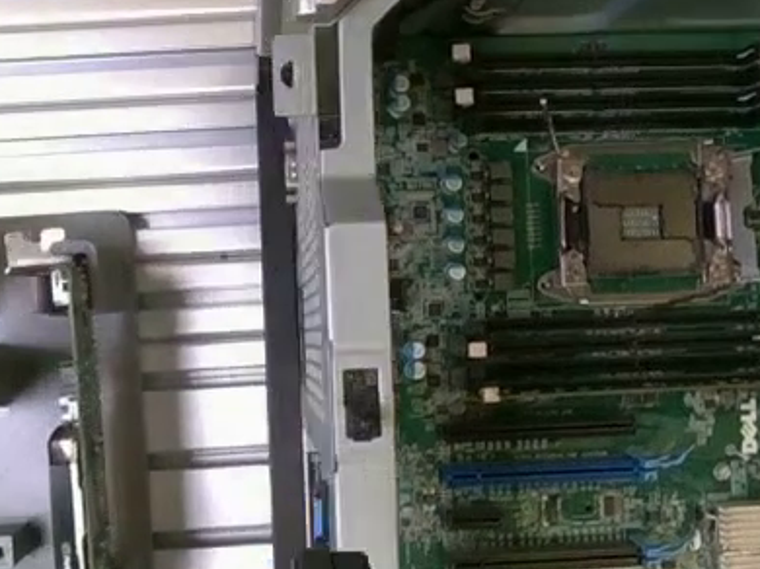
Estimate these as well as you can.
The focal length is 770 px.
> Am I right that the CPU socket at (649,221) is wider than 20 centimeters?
no
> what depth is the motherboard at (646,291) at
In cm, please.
36.0 centimeters
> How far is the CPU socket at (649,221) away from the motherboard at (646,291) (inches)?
1.3 inches
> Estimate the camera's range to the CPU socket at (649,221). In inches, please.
14.2 inches
